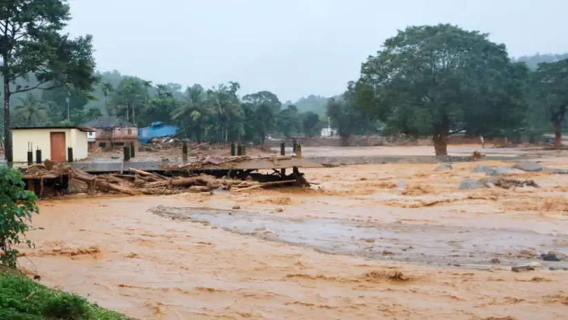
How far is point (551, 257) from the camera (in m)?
9.375
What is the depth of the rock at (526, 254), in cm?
993.0
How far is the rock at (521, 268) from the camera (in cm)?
855.5
